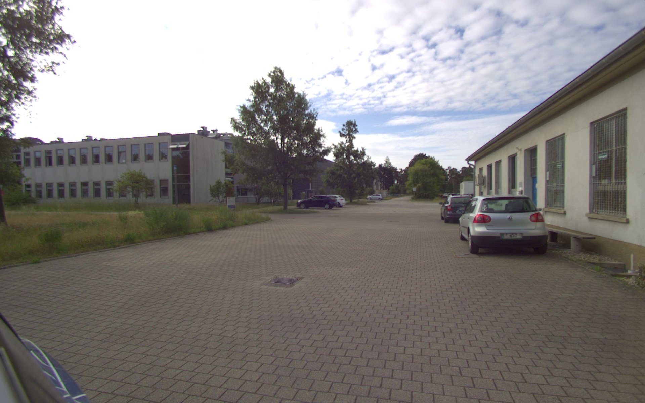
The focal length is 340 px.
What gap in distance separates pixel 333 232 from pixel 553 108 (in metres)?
8.29

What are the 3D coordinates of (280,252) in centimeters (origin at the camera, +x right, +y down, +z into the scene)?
(-101, 139, 915)

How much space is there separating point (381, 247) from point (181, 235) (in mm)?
7107

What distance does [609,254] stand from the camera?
24.9ft

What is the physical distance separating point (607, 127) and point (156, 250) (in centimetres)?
1186

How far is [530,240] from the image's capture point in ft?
25.6

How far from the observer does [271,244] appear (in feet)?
34.4

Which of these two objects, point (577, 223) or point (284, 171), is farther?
point (284, 171)

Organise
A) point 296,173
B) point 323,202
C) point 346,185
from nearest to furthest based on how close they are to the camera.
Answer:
point 296,173
point 323,202
point 346,185

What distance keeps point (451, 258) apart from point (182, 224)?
9.51 m

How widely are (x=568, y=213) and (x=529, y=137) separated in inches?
179

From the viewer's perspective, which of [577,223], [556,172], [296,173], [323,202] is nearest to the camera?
[577,223]

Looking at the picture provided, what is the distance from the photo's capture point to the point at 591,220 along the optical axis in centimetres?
853

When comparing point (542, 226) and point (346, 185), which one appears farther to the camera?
point (346, 185)

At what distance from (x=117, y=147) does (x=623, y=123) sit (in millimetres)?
43575

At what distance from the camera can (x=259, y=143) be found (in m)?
25.8

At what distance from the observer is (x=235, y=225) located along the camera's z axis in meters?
15.9

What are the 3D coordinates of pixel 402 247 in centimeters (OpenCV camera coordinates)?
(249, 134, 981)

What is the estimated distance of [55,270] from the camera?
21.9 ft

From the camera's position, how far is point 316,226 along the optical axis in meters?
16.1

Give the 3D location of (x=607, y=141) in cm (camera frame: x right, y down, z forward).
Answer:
(697, -137, 805)

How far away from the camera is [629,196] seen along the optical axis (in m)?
7.07

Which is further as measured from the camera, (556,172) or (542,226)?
(556,172)
